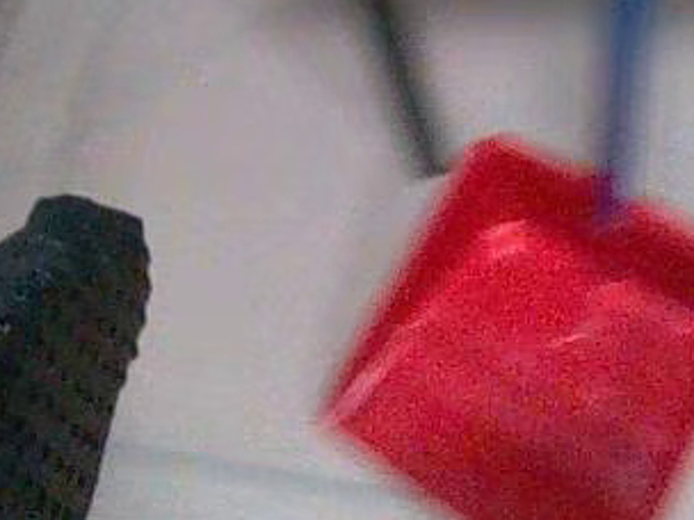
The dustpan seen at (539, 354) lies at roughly 70.8 centimetres from the camera.
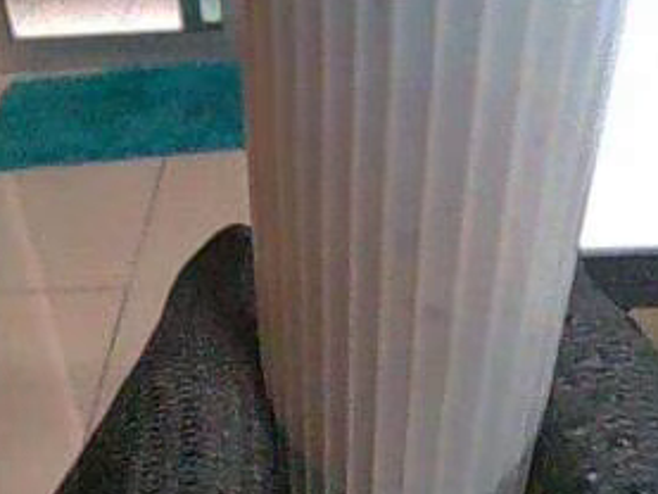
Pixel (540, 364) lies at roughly 6.5 centimetres from the camera.
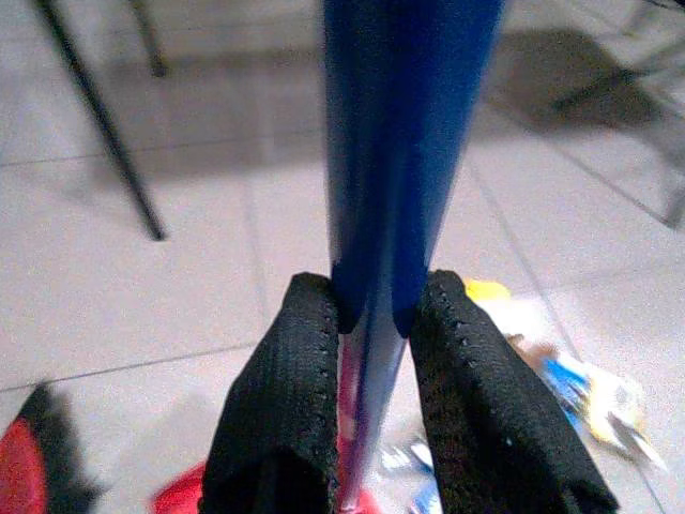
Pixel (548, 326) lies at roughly 84.7 centimetres from the camera.
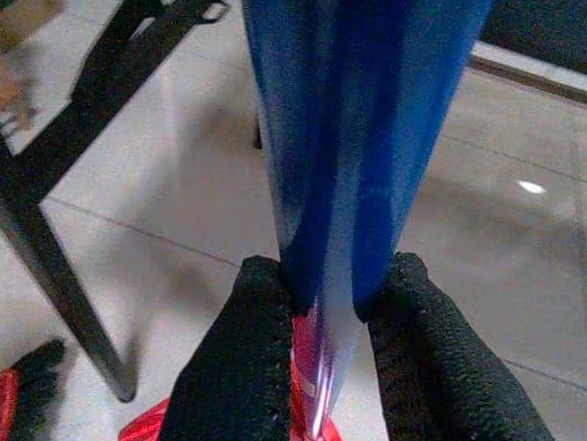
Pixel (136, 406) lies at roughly 63.9 centimetres from the camera.
